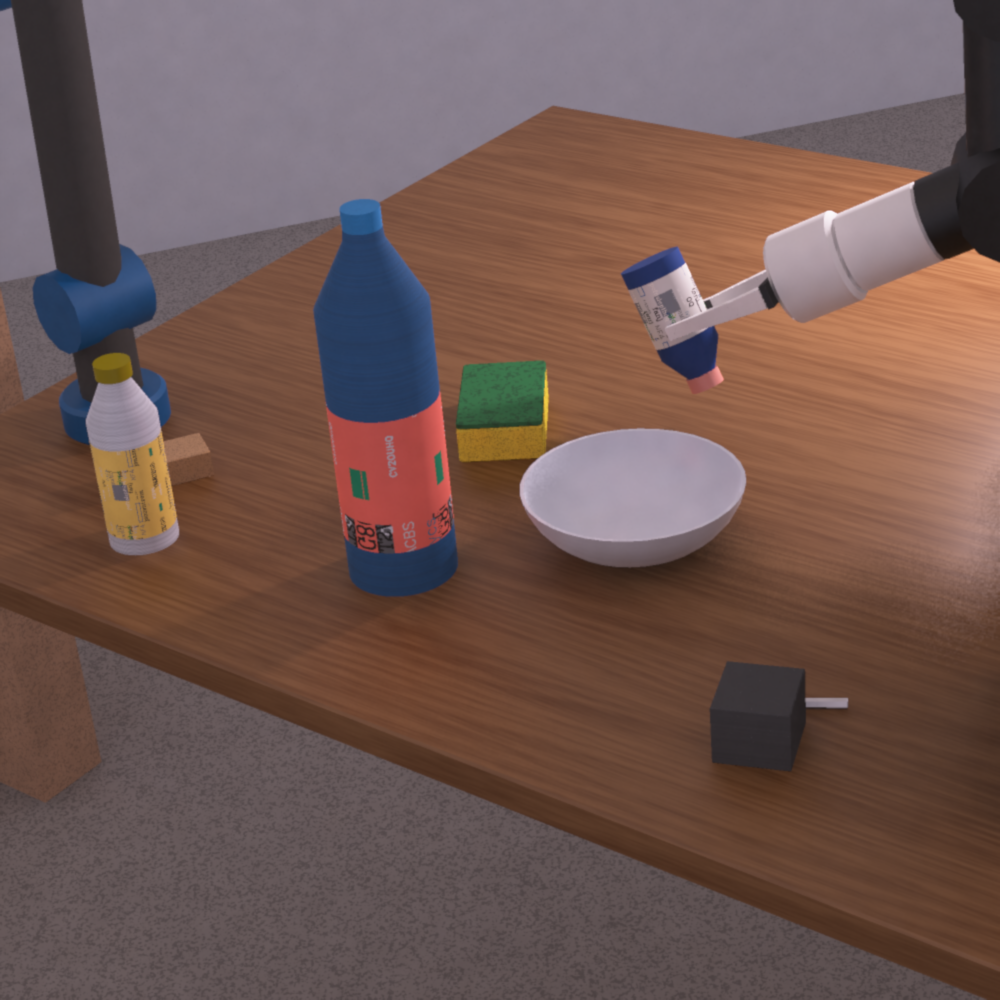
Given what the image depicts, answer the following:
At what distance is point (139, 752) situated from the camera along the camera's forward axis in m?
3.174

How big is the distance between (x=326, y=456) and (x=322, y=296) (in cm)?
32.4

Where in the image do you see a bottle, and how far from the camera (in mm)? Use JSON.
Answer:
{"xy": [384, 413], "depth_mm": 1657}

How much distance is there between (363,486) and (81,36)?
0.467 m

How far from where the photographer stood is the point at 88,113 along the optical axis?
1863mm

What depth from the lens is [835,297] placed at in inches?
72.06

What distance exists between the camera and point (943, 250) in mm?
1791

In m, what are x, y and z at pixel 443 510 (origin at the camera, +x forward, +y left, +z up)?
(1.725, 0.044, -0.008)

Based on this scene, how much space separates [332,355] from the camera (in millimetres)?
1646

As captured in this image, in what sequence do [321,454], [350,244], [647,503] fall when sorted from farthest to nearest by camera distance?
[321,454]
[647,503]
[350,244]

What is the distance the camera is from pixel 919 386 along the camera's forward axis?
1970 millimetres

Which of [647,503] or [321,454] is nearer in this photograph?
[647,503]

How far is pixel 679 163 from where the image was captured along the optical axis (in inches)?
97.41

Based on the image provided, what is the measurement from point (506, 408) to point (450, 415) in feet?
0.313

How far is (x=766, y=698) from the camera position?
4.921 ft

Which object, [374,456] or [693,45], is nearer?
[374,456]

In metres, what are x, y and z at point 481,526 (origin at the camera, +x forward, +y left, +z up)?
(1.821, 0.015, -0.022)

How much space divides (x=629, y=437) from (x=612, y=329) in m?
0.308
